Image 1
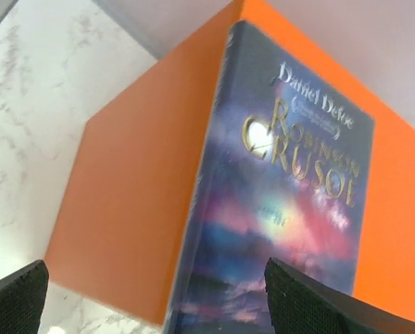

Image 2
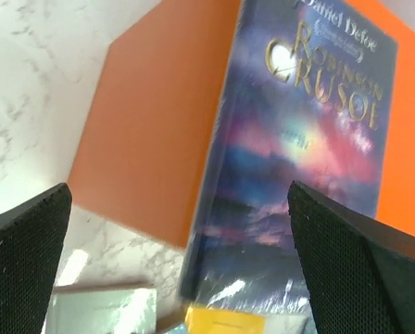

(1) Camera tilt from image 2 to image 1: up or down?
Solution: up
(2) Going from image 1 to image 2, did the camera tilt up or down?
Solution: down
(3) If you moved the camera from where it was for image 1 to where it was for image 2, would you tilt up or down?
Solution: down
